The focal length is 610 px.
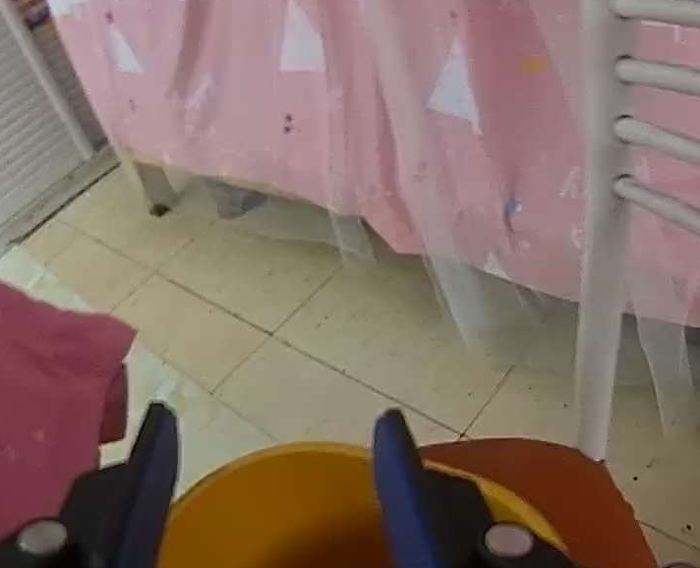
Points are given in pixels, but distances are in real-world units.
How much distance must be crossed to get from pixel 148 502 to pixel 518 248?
0.853 meters

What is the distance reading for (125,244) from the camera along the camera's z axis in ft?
5.866

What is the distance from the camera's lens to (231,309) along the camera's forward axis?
142.1cm

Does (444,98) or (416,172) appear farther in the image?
(416,172)

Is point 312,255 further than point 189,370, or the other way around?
point 312,255

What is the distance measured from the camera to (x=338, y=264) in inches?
56.31

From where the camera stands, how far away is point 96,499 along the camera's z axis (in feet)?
0.276

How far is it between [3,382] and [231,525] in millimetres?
147

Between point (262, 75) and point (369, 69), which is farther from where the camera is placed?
point (262, 75)

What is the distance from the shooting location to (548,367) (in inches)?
42.12

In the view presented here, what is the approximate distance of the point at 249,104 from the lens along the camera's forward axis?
1.200 metres

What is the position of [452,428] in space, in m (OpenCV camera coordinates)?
(0.184, 0.253, 1.037)

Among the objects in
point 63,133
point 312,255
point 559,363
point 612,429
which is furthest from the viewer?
point 63,133

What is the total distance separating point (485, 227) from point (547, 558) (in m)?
0.861

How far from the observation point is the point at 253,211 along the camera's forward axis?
1.648 meters

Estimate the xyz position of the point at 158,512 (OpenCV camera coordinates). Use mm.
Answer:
(-32, 39, 94)

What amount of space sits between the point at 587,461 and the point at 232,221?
1379 mm

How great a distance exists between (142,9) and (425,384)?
102.1 cm

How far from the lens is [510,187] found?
2.824 feet

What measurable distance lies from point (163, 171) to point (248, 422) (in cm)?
99.1

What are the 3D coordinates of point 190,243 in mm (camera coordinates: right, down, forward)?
(-455, -118, 1691)

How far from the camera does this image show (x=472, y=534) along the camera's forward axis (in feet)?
0.283

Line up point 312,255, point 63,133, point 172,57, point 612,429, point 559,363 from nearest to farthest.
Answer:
point 612,429 → point 559,363 → point 172,57 → point 312,255 → point 63,133
